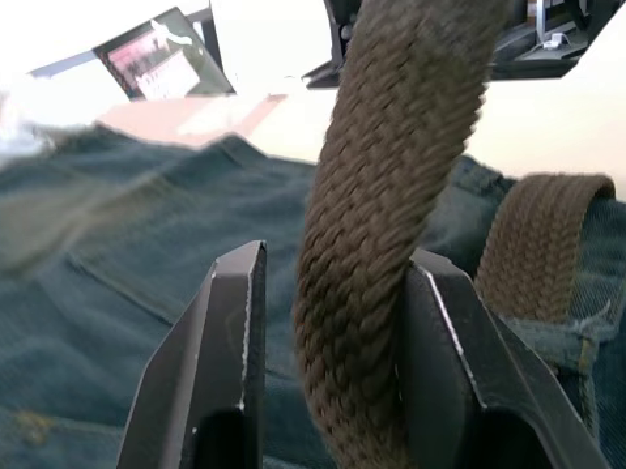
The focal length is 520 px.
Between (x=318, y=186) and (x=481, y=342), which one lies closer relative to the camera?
(x=481, y=342)

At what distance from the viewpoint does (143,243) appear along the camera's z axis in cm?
29.5

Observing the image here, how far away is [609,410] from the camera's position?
157 mm

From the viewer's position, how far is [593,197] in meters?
0.225

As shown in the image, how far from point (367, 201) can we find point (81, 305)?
0.194 m

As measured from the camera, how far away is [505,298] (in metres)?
0.186

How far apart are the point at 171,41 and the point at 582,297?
3.134 feet

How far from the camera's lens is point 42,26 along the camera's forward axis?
3.006 ft

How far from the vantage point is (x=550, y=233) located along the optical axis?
0.203 m

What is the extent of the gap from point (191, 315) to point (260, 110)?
0.483 m

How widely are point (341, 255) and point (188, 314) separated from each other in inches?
1.09

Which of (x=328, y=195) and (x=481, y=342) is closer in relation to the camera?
(x=481, y=342)

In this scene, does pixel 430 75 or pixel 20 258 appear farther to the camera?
pixel 20 258

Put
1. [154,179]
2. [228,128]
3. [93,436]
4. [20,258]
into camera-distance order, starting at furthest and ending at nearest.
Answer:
1. [228,128]
2. [154,179]
3. [20,258]
4. [93,436]

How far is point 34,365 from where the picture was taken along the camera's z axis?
0.674 ft

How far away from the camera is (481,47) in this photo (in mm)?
90

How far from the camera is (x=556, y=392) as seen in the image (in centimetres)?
6.4

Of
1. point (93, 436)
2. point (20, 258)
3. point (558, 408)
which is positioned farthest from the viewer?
point (20, 258)

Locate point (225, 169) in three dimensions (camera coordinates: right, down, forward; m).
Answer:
(-0.065, -0.048, 0.380)

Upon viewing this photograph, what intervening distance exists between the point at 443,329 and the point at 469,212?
7.24 inches

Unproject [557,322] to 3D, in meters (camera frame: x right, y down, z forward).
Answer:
(0.081, 0.029, 0.175)

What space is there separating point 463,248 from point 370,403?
0.504 feet

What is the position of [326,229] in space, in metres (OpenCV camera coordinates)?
(0.002, -0.001, 0.089)
